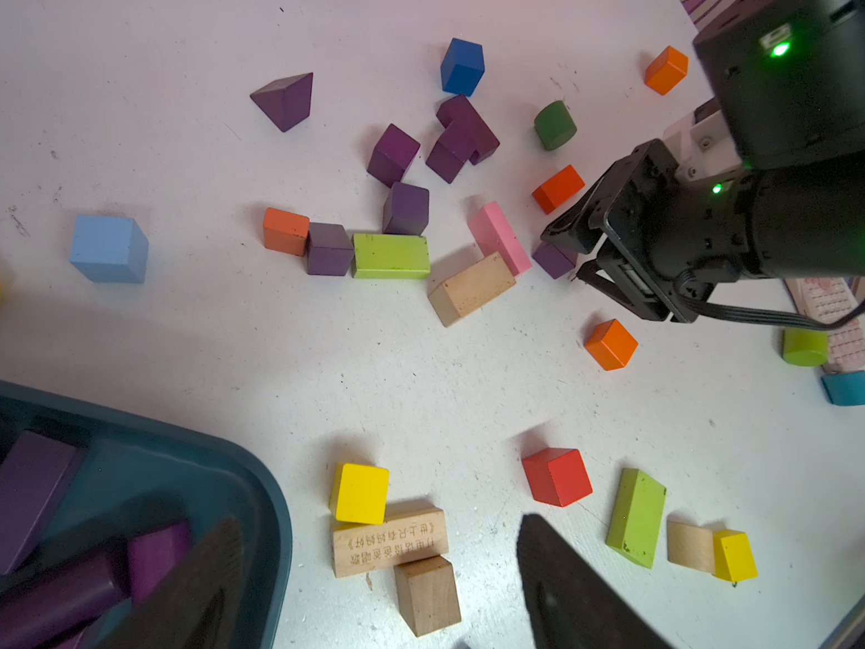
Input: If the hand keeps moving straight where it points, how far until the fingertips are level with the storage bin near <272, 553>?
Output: Approximately 58 mm
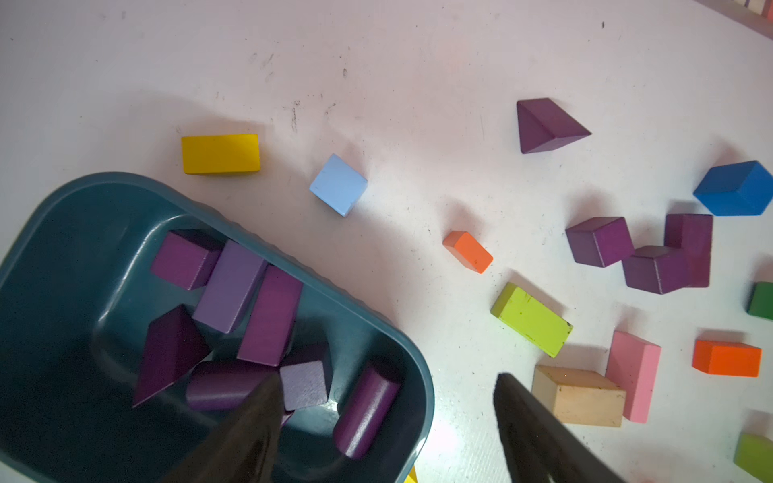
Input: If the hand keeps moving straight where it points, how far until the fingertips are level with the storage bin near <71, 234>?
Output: Approximately 75 mm
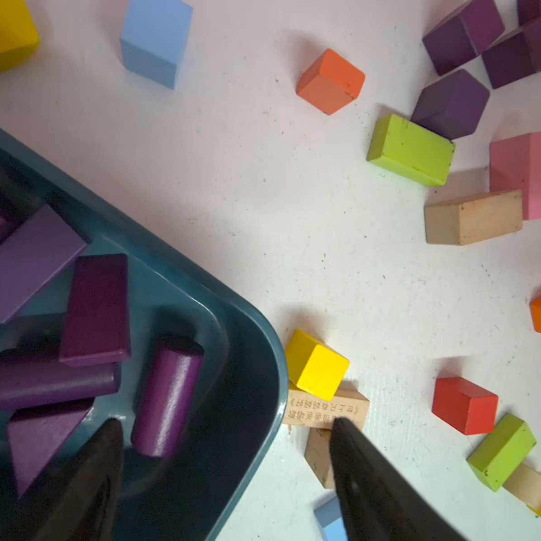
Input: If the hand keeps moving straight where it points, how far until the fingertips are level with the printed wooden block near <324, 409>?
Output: Approximately 88 mm
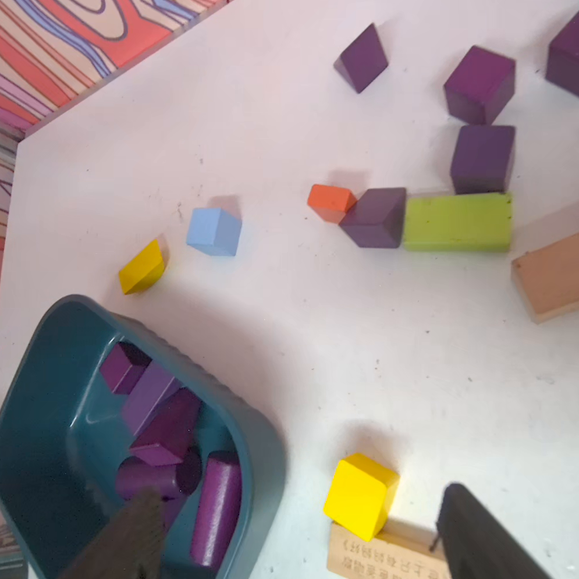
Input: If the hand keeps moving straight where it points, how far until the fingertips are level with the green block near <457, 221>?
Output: Approximately 169 mm
